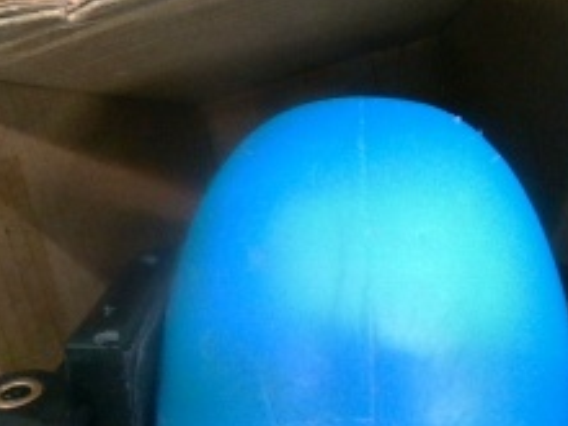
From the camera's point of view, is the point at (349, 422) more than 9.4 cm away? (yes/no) no
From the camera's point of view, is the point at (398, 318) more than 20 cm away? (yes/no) no
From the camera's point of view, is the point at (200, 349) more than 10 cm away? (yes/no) no
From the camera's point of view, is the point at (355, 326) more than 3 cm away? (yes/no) yes
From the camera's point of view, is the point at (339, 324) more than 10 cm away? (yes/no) no
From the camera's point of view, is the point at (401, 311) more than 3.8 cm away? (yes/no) yes
